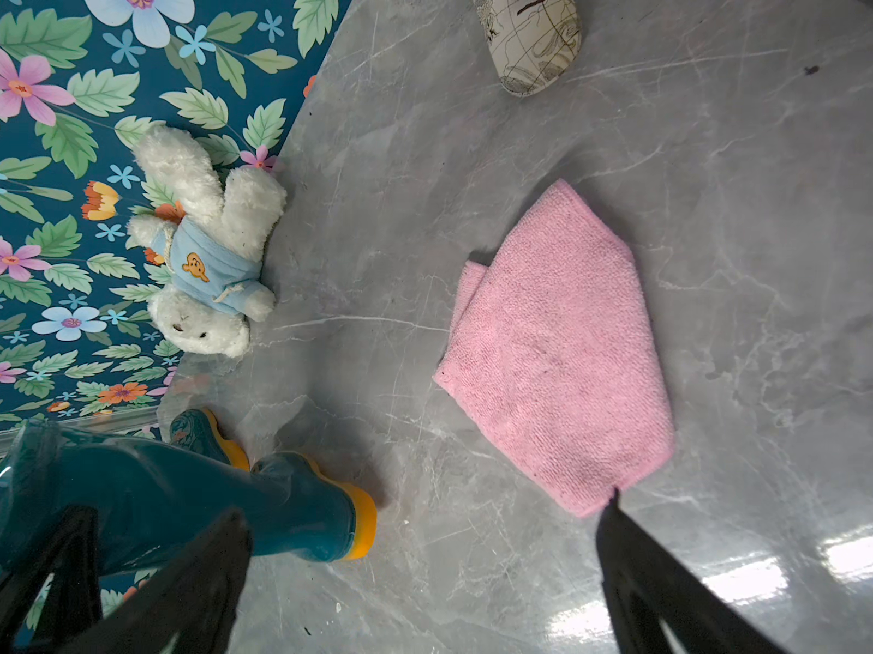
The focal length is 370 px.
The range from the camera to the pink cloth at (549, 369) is 25.4cm.
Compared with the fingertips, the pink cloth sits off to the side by 9.5cm right.
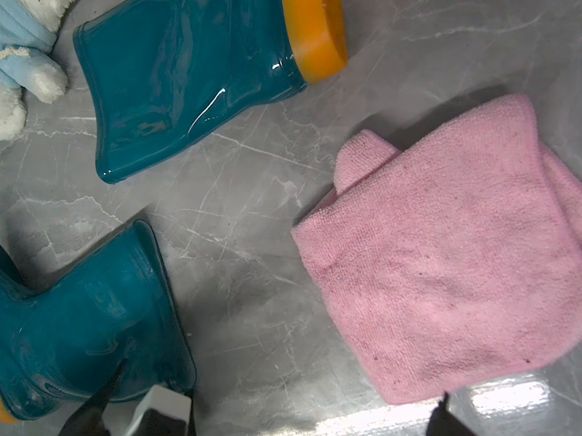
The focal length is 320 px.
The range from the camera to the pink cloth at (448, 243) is 22.1cm.
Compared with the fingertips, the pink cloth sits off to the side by 13.4cm right.
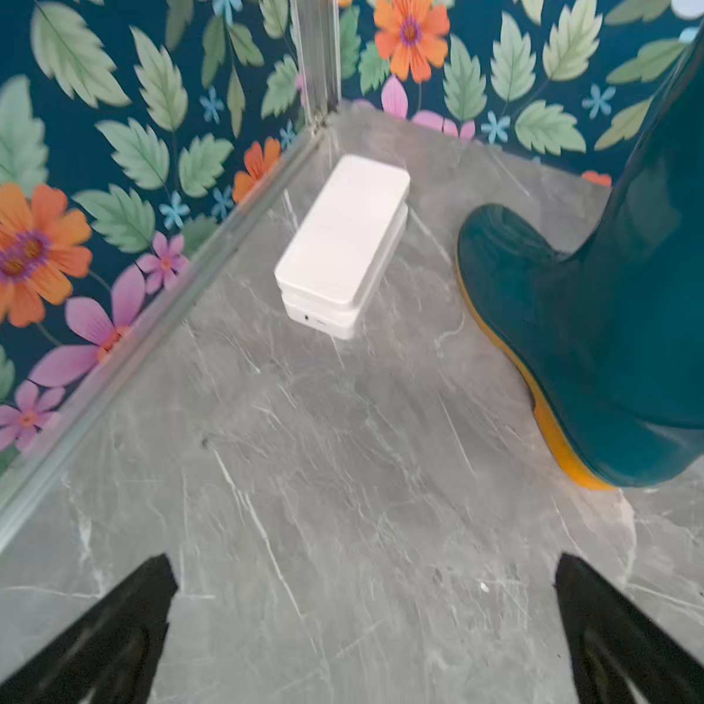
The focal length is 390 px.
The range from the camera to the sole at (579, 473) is 28.0cm.
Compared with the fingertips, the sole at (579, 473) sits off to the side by 14.8cm right.
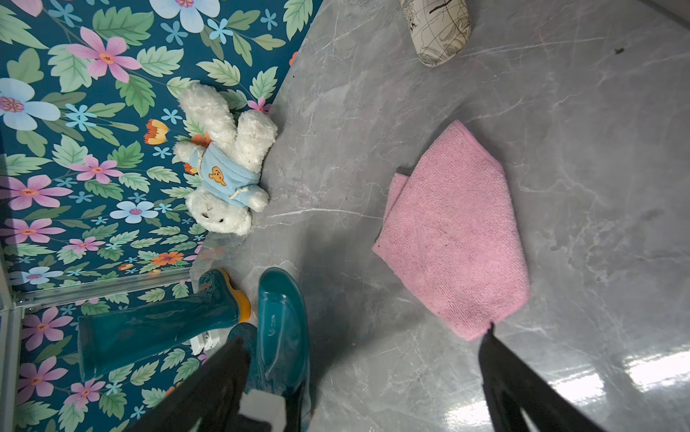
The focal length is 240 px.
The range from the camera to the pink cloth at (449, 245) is 25.6cm.
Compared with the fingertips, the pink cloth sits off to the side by 9.9cm right.
